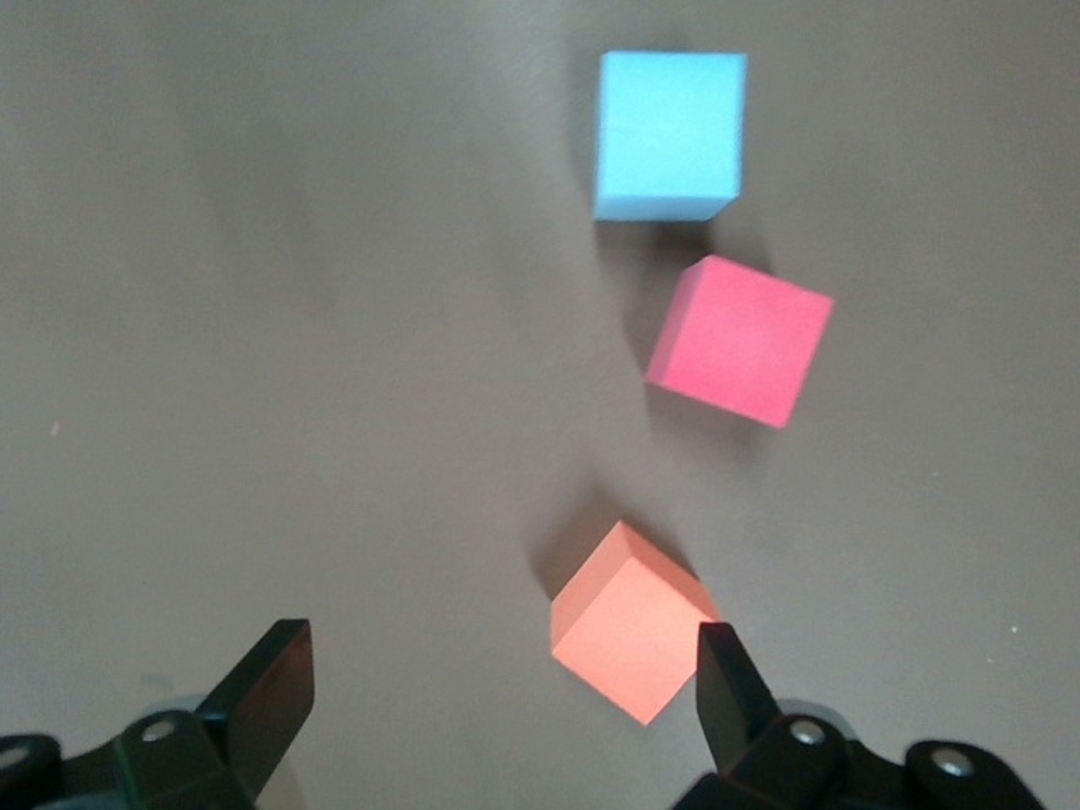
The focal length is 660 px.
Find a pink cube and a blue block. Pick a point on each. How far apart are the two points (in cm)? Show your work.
Pink cube: at (739, 336), depth: about 28.9 cm
Blue block: at (669, 139), depth: about 28.2 cm
Difference across the image: about 9.1 cm
Depth difference = 28.9 - 28.2 = 0.7 cm
Total distance = sqrt(difference across the image^2 + depth difference^2) = sqrt(9.1^2 + 0.7^2) = 9.1 cm
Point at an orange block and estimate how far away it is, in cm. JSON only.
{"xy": [628, 615], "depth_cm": 30.3}
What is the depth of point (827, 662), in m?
0.367
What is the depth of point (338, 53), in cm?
33.7
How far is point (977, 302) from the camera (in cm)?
34.4
